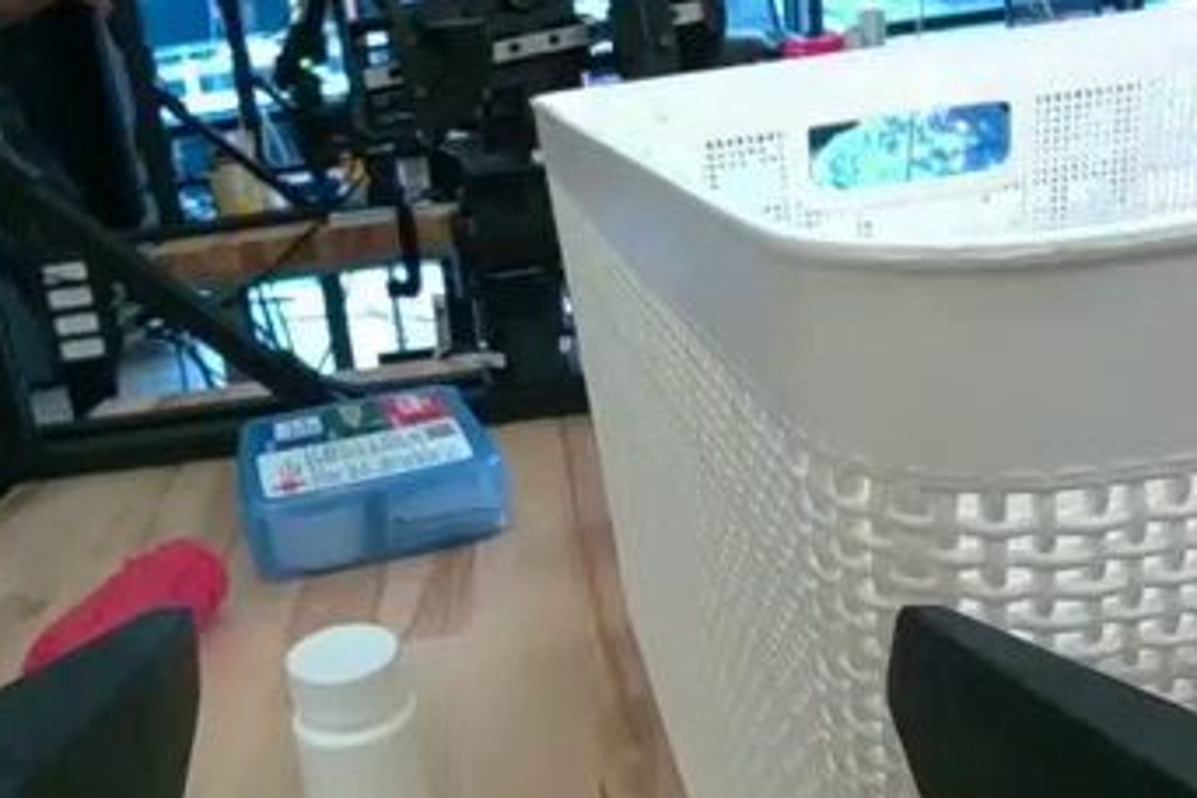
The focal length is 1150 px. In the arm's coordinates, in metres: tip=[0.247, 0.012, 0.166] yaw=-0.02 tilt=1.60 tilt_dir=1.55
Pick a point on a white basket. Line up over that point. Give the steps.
White basket: at (1128, 393)
Spot straight below the gripper: below the picture
Gap right in the picture ≈ 0.061 m
Gap up in the picture ≈ 0.016 m
Picture right, in the arm's axes = (cos(yaw), sin(yaw)) = (cos(-0.02), sin(-0.02)) = (1.000, -0.020)
Picture up, in the arm's axes = (-sin(yaw), cos(yaw)) = (0.020, 1.000)
Move = gap right × picture right + gap up × picture up = 0.061 × (1.000, -0.020) + 0.016 × (0.020, 1.000) = (0.061, 0.015) m
New position = tip + move = (0.247, 0.012) + (0.061, 0.015) = (0.308, 0.027) m
Distance to move = √(0.061² + 0.015²) = 0.063 m
Lined up before the move (within 0.02 m)? 0.063 ≥ 0.02, so no
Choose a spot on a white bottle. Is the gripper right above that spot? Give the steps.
White bottle: at (369, 782)
Spot straight below the gripper: below the picture
Gap right in the picture ≈ -0.067 m
Gap up in the picture ≈ 0.209 m
Picture right, in the arm's axes = (cos(yaw), sin(yaw)) = (cos(-0.02), sin(-0.02)) = (1.000, -0.020)
Picture up, in the arm's axes = (-sin(yaw), cos(yaw)) = (0.020, 1.000)
Move = gap right × picture right + gap up × picture up = -0.067 × (1.000, -0.020) + 0.209 × (0.020, 1.000) = (-0.063, 0.210) m
New position = tip + move = (0.247, 0.012) + (-0.063, 0.210) = (0.184, 0.222) m
Distance to move = √((-0.063)² + 0.210²) = 0.219 m
Lined up (within 0.02 m)? 0.219 ≥ 0.02, so no
